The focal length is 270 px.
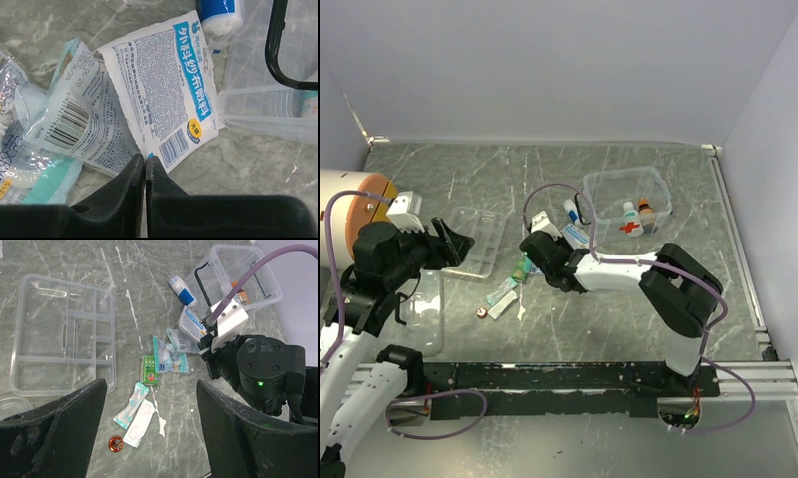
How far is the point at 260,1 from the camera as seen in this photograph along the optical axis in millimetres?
247

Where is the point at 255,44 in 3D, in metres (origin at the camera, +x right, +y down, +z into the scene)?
(0.088, -0.068, 0.245)

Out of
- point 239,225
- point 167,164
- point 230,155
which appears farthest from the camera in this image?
point 230,155

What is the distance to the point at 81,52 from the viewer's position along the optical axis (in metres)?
0.152

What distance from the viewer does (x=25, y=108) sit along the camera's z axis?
139 millimetres

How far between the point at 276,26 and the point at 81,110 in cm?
11.4

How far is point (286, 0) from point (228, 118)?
9.5 cm

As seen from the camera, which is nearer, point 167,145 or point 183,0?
point 167,145

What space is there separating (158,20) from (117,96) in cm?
7.6

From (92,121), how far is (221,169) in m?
0.134

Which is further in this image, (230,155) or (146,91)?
(230,155)

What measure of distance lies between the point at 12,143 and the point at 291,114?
16.4 cm

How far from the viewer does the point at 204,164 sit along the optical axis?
0.722ft

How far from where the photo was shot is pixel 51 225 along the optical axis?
0.032 meters

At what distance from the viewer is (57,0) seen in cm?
15.9

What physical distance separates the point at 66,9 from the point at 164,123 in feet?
0.303

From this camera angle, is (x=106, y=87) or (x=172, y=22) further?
(x=172, y=22)

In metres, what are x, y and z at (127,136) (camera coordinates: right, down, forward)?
(-0.018, 0.010, 0.153)

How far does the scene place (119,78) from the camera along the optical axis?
0.144 metres

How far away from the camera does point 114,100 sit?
0.499ft

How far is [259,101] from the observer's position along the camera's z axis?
7.28 inches

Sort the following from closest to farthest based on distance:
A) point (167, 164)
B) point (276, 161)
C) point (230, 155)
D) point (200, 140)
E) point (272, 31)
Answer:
point (272, 31) < point (167, 164) < point (200, 140) < point (230, 155) < point (276, 161)

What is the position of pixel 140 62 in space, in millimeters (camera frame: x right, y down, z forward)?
(-11, -33, 155)
